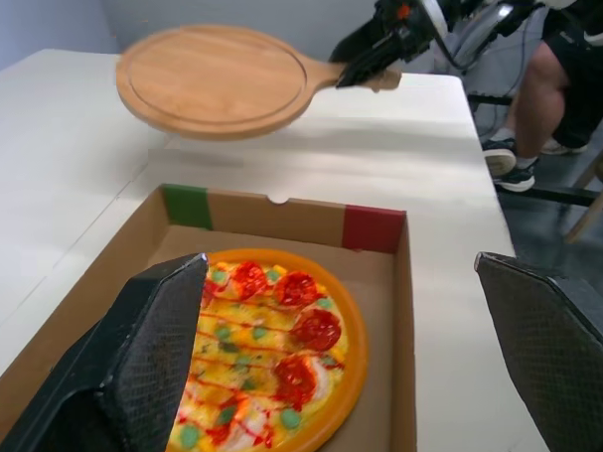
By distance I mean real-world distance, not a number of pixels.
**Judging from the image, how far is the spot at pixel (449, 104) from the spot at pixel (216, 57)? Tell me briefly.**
Around 0.347 m, point to point.

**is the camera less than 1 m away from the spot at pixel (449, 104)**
Yes

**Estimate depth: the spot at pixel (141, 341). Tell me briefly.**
Depth: 0.064 m.

